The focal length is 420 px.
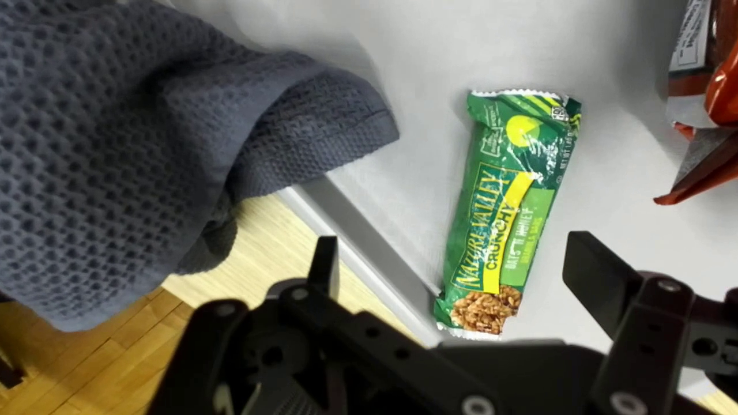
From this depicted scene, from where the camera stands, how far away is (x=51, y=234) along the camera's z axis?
13.2cm

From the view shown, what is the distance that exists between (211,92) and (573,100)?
15.5cm

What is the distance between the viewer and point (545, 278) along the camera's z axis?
0.236 meters

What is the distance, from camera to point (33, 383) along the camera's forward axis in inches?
52.16

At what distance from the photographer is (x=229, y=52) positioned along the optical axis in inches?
7.10

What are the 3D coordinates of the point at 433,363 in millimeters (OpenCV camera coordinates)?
(11, 31, 80)

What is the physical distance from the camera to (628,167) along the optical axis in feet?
0.680

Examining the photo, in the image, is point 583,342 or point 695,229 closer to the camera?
point 695,229

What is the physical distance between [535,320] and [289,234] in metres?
0.153

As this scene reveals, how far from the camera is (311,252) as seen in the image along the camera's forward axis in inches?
9.35

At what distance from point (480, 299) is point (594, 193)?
0.079 metres

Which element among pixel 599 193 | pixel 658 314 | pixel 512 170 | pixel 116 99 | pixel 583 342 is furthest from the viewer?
pixel 583 342

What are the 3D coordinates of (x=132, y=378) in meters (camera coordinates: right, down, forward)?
(-0.742, 0.543, 1.297)

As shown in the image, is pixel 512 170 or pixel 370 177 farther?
pixel 370 177

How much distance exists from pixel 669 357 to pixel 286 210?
0.595ft

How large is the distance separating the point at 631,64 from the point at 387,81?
10.9cm

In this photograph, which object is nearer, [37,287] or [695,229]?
[37,287]

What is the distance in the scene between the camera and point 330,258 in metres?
0.136

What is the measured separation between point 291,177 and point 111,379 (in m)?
1.458

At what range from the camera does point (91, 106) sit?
0.127 meters

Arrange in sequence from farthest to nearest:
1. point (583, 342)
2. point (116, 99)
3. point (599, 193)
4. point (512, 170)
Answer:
point (583, 342), point (599, 193), point (512, 170), point (116, 99)

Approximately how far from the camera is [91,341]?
1242mm

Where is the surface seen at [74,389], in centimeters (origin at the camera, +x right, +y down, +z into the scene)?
(-94.3, 58.9, 132.8)
